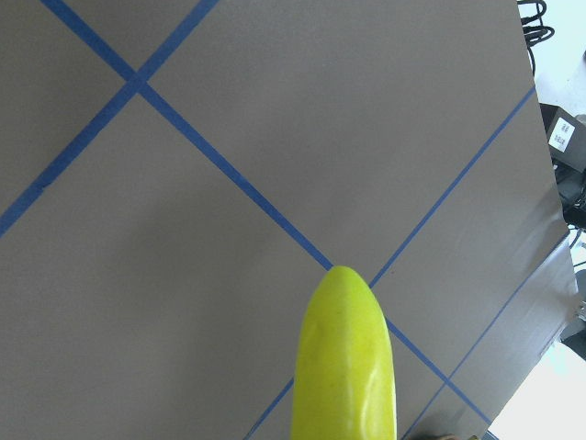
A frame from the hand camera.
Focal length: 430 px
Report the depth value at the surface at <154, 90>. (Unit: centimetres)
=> 33.1cm
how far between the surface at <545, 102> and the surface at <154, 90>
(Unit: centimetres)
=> 80.1cm
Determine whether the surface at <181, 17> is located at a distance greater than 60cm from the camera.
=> No
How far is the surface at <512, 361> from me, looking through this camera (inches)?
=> 39.8in
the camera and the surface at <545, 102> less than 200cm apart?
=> Yes
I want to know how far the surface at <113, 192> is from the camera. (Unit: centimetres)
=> 34.4cm
